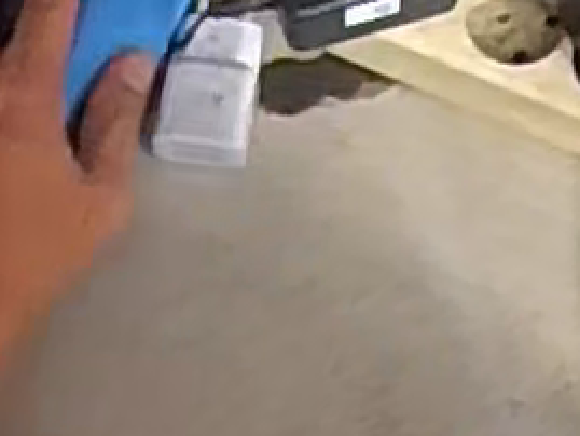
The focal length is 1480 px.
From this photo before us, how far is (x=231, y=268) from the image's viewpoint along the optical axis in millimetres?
577

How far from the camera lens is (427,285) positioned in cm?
56.9

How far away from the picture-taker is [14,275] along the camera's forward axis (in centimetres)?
50.7

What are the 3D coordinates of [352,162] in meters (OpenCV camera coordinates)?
(0.025, -0.021, 0.587)

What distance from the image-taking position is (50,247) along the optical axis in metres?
0.52

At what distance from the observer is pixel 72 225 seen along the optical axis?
52.8 centimetres

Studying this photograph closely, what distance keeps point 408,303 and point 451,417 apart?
0.05 meters

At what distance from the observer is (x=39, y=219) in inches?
20.45

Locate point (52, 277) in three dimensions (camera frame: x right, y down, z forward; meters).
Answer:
(-0.083, 0.021, 0.518)

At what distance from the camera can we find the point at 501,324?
1.832ft

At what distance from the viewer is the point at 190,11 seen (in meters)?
0.59

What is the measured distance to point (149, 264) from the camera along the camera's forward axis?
57.5 cm

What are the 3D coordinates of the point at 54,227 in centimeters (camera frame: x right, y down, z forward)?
(-8.3, 0.4, 52.3)
